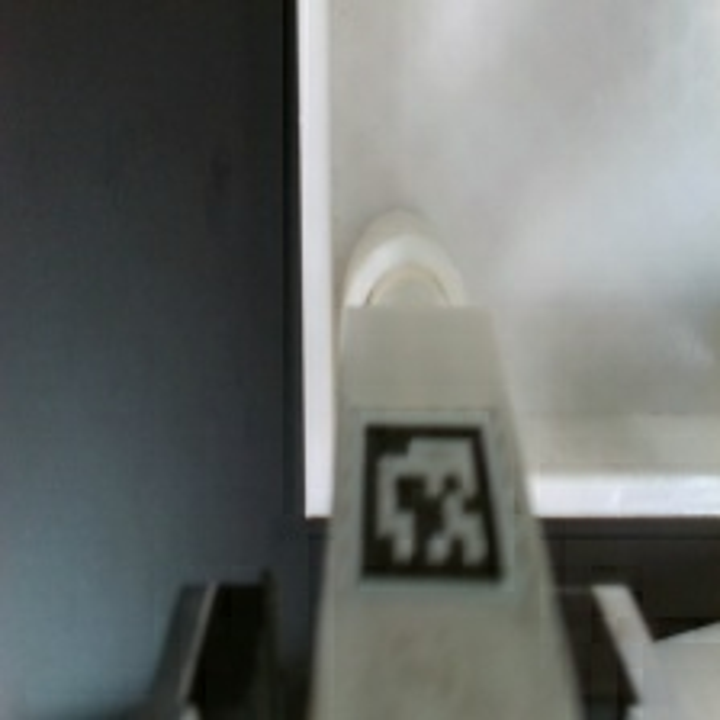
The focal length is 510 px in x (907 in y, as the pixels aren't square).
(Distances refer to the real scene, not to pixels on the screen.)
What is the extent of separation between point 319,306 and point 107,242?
0.072 metres

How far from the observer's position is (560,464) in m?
0.139

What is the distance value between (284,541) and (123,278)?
0.223 feet

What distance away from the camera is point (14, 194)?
14.8cm

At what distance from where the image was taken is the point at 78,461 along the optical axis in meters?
0.162

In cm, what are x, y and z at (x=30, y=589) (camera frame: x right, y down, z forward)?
(-11.2, 4.4, 17.0)

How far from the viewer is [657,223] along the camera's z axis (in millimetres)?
151

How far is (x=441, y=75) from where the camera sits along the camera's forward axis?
5.61 inches

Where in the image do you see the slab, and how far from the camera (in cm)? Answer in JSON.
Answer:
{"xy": [564, 226], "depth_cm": 15.0}

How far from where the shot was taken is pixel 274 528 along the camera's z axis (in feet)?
0.550

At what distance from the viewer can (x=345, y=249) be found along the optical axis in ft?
0.488

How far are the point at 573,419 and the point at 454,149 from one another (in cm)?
6.0

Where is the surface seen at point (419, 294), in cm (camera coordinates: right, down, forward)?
(1.3, -0.8, 12.5)

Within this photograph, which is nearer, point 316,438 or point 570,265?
point 316,438

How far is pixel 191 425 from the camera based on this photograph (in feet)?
0.529

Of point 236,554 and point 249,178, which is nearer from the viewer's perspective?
point 249,178

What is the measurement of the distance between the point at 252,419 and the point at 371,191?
5.5 cm

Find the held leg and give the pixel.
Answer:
(425, 483)
